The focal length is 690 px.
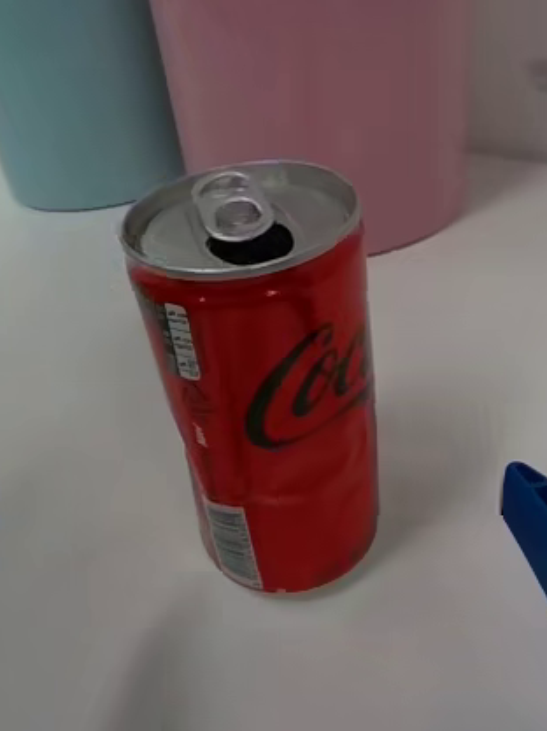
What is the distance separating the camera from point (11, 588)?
0.204 metres

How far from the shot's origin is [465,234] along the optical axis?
33.6cm

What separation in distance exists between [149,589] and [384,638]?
65mm

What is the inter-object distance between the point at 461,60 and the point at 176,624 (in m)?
0.259

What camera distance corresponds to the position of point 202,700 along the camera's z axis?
6.80 inches

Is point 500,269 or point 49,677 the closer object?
point 49,677

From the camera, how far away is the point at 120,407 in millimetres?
263

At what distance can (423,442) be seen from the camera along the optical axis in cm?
23.1

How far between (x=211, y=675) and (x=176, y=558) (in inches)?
1.47

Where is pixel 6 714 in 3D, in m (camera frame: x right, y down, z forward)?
(-0.066, 0.086, 0.175)

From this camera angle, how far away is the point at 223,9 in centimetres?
26.5

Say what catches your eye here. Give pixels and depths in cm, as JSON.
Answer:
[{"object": "can", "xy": [262, 377], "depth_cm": 14.4}]

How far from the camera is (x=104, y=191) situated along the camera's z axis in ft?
1.323

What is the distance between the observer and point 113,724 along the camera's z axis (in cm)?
17.0

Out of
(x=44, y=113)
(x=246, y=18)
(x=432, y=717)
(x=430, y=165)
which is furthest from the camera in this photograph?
(x=44, y=113)

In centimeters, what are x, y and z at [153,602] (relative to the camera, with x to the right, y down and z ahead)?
(-3.3, 6.5, 19.5)

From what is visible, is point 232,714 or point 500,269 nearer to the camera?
point 232,714

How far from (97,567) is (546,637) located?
122mm
